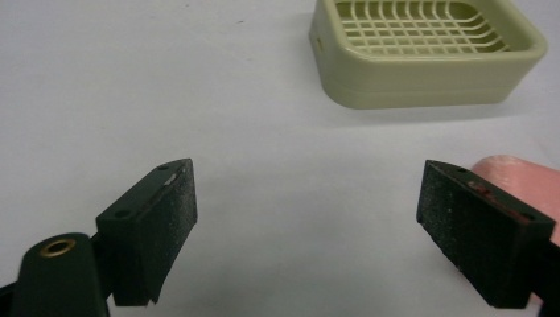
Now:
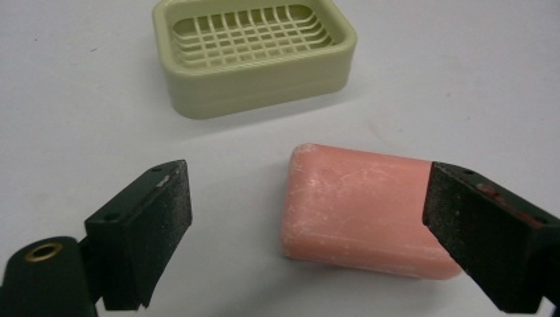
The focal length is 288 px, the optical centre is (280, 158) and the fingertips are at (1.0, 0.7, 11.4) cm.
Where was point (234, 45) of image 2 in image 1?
[394, 36]
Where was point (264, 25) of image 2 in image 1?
[423, 20]
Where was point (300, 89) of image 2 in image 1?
[465, 93]
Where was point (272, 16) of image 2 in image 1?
[430, 12]
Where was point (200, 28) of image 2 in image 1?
[355, 14]
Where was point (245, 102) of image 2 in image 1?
[406, 98]
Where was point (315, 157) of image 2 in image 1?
[519, 172]
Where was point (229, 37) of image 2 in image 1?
[387, 27]
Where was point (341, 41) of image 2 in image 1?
[523, 48]
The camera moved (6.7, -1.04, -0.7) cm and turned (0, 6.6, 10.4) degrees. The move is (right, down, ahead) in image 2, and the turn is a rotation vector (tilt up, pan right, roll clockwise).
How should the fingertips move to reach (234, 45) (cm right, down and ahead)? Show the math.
Same point in image 1: (394, 36)
Lens distortion: small
Corrected for the turn = (394, 36) rotated by (0, -6.6, -10.4) degrees = (335, 25)
Shift in x = 335 - 234 = 101 px
Pixels from centre = 335 - 280 = 55 px
Depth = (focal length * move right - pixels from centre * move ahead) / shift = (288 * 6.7 - 55 * (-0.7)) / 101 = (1929.6 - (-38.5)) / 101 = 1968.1 / 101 = 19.5 cm
Right of the camera = (x - centre x) * depth / focal length = (234 - 280) * 19.5 / 288 = -3.1 cm
Down from the camera = (y - centre y) * depth / focal length = (45 - 158) * 19.5 / 288 = -7.7 cm
From the fingertips = (right, down, depth) - fingertips = (-3.1, -7.7, 19.5) - (1.0, 0.7, 11.4) = (-4.1, -8.4, 8.1) cm
Between the fingers? no
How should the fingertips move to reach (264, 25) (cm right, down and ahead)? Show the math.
Same point in image 1: (423, 20)
Lens distortion: small
Corrected for the turn = (423, 20) rotated by (0, -6.6, -10.4) degrees = (358, 6)
Shift in x = 358 - 264 = 94 px
Pixels from centre = 358 - 280 = 78 px
Depth = (focal length * move right - pixels from centre * move ahead) / shift = (288 * 6.7 - 78 * (-0.7)) / 94 = (1929.6 - (-54.6)) / 94 = 1984.2 / 94 = 21.1 cm
Right of the camera = (x - centre x) * depth / focal length = (264 - 280) * 21.1 / 288 = -1.2 cm
Down from the camera = (y - centre y) * depth / focal length = (25 - 158) * 21.1 / 288 = -9.7 cm
From the fingertips = (right, down, depth) - fingertips = (-1.2, -9.7, 21.1) - (1.0, 0.7, 11.4) = (-2.2, -10.4, 9.7) cm
Between the fingers? no
